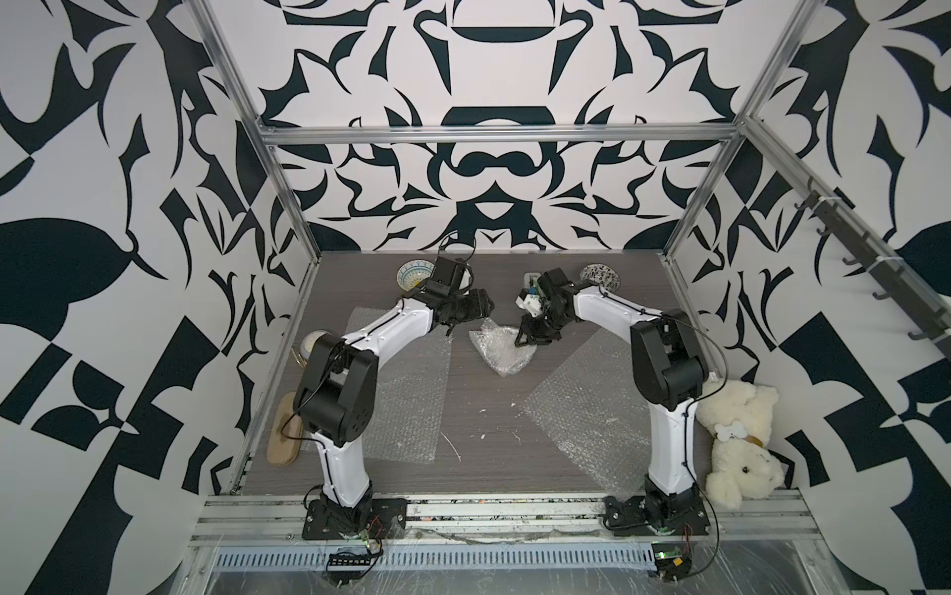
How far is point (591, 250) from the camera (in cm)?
126.8
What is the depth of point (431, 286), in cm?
74.6
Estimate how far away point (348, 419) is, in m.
0.488
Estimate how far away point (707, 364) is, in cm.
57.0
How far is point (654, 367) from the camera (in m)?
0.555
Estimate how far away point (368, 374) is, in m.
0.488
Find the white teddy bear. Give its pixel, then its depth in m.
(723, 408), 0.831 m
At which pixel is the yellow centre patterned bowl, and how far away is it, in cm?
(410, 273), 113.3 cm
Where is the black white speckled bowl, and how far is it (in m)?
(603, 274), 1.133 m
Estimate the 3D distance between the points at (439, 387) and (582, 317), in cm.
40.3
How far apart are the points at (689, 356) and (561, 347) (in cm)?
42.3
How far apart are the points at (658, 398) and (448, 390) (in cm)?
51.0
